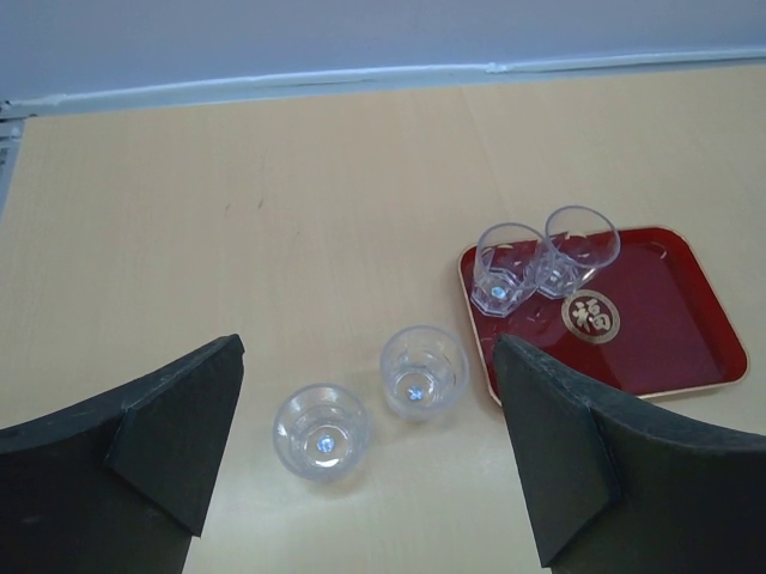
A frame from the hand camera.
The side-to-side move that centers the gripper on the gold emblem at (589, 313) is 8 in right.
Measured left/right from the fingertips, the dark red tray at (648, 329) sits 10 in right.
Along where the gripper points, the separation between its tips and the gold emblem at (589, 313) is 7 in.
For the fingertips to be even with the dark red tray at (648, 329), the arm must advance 6 in.
